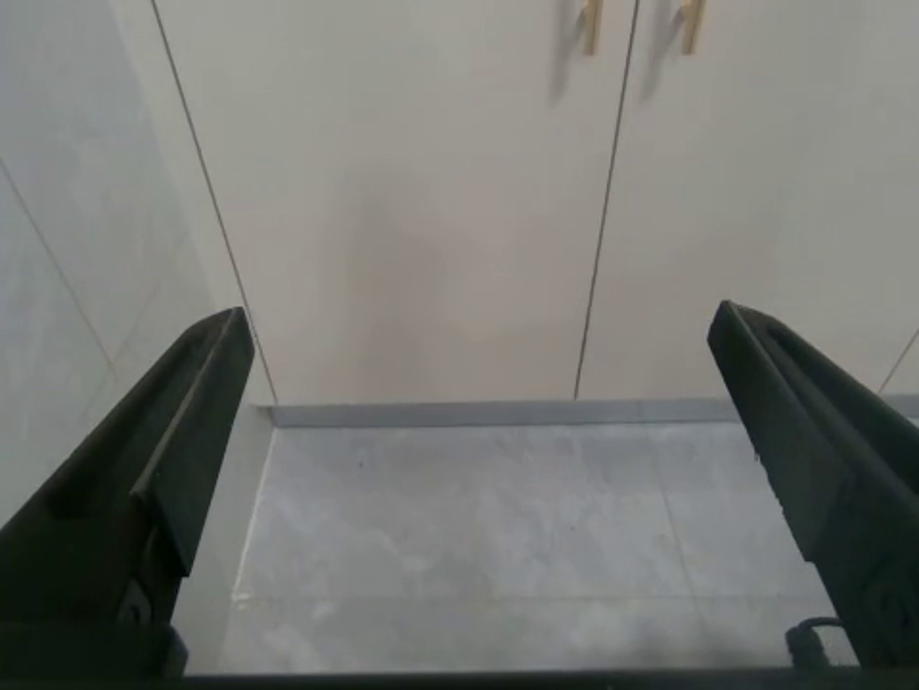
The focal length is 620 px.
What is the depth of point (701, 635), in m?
0.72
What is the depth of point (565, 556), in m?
0.80
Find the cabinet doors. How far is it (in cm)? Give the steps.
Location: (403, 192)
Opposite edges: (219, 202), (602, 202)
Apparent size = 602 - 219 = 383 px
Real size ~ 39.3 cm
Distance = focal length * real size / apparent size = 620 * 39.3 / 383 = 63.6 cm
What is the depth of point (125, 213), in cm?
55.7
